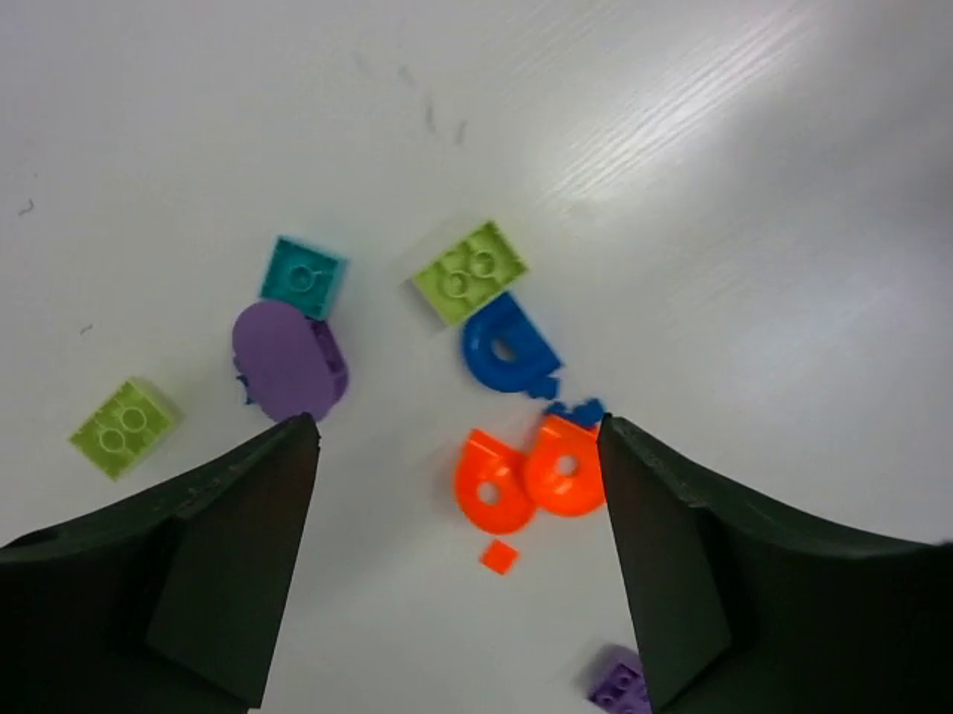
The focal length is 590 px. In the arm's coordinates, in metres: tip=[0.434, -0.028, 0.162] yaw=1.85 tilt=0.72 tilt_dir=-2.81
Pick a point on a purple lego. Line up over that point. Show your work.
Purple lego: pixel (620, 692)
Going straight down, the gripper lands at: (479, 350)
Offset right in the image ~ 0.076 m
Offset up in the image ~ -0.192 m
Image right, in the arm's axes = (cos(yaw), sin(yaw)) = (cos(1.85), sin(1.85)) = (-0.276, 0.961)
Image up, in the arm's axes = (-sin(yaw), cos(yaw)) = (-0.961, -0.276)
Move = offset right * image right + offset up * image up = 0.076 * (-0.276, 0.961) + (-0.192) * (-0.961, -0.276) = (0.164, 0.126) m
New position = tip + move = (0.434, -0.028) + (0.164, 0.126) = (0.598, 0.098) m
Distance to move = sqrt(0.164**2 + 0.126**2) = 0.207 m
Lined up already (within 0.02 m)? 0.207 >= 0.02, so no
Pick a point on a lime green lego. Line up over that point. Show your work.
Lime green lego: pixel (478, 268)
Going straight down, the gripper lands at: (479, 350)
Offset right in the image ~ 0.000 m
Offset up in the image ~ 0.040 m
Image right, in the arm's axes = (cos(yaw), sin(yaw)) = (cos(1.85), sin(1.85)) = (-0.276, 0.961)
Image up, in the arm's axes = (-sin(yaw), cos(yaw)) = (-0.961, -0.276)
Move = offset right * image right + offset up * image up = 0.000 * (-0.276, 0.961) + 0.040 * (-0.961, -0.276) = (-0.038, -0.011) m
New position = tip + move = (0.434, -0.028) + (-0.038, -0.011) = (0.396, -0.039) m
Distance to move = sqrt((-0.038)**2 + (-0.011)**2) = 0.040 m
Lined up already (within 0.02 m)? 0.040 >= 0.02, so no
